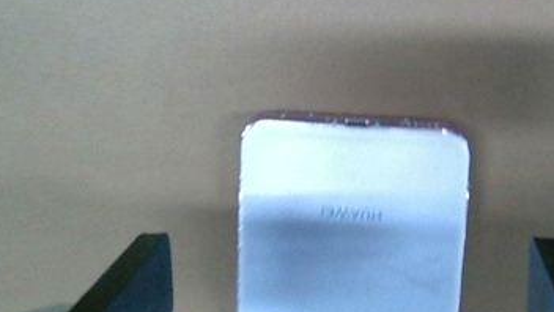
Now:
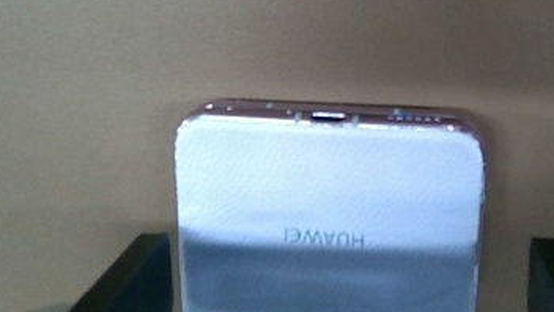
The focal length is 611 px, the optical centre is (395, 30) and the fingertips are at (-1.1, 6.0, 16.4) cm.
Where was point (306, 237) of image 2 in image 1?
[338, 212]
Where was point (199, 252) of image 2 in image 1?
[256, 224]
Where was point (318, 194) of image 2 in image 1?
[348, 180]
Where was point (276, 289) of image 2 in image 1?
[313, 252]
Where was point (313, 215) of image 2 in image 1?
[344, 195]
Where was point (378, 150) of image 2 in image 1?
[393, 148]
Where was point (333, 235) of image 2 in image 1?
[358, 211]
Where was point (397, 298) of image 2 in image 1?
[404, 261]
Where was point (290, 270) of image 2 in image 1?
[325, 238]
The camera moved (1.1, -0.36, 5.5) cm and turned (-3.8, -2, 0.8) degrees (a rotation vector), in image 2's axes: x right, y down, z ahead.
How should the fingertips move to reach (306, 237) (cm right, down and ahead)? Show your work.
Same point in image 1: (338, 212)
Lens distortion: small
With the camera's turn undone = (338, 212) rotated by (3.8, 2, -0.8) degrees = (362, 169)
Shift in y = 169 - 237 = -68 px
Pixels from centre = 169 - 30 = 139 px
Depth = (focal length × move down - pixels from centre × move ahead) / shift = (611 × (-0.36) - 139 × 5.5) / (-68) = (-219.96 - 764.5) / (-68) = -984.46 / (-68) = 14.5 cm
Right of the camera = (x - centre x) × depth / focal length = (306 - 395) × 14.5 / 611 = -2.1 cm
Down from the camera = (y - centre y) × depth / focal length = (237 - 30) × 14.5 / 611 = 4.9 cm
From the fingertips = (right, down, depth) - fingertips = (-2.1, 4.9, 14.5) - (-1.1, 6.0, 16.4) = (-1.0, -1.1, -1.9) cm
If I closed now, would that point be between the fingertips? maybe
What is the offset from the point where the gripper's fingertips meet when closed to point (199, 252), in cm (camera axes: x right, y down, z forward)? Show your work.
Same point in image 1: (256, 224)
Lens distortion: small
With the camera's turn undone = (256, 224) rotated by (3.8, 2, -0.8) degrees = (283, 181)
Shift in x = 283 - 199 = 84 px
Pixels from centre = 283 - 395 = -112 px
Depth = (focal length × move right - pixels from centre × move ahead) / shift = (611 × 1.1 - (-112) × 5.5) / 84 = (672.1 - (-616)) / 84 = 1288.1 / 84 = 15.3 cm
Right of the camera = (x - centre x) × depth / focal length = (199 - 395) × 15.3 / 611 = -4.9 cm
Down from the camera = (y - centre y) × depth / focal length = (252 - 30) × 15.3 / 611 = 5.6 cm
From the fingertips = (right, down, depth) - fingertips = (-4.9, 5.6, 15.3) - (-1.1, 6.0, 16.4) = (-3.8, -0.4, -1.1) cm
If I closed now, would that point be between the fingertips? maybe
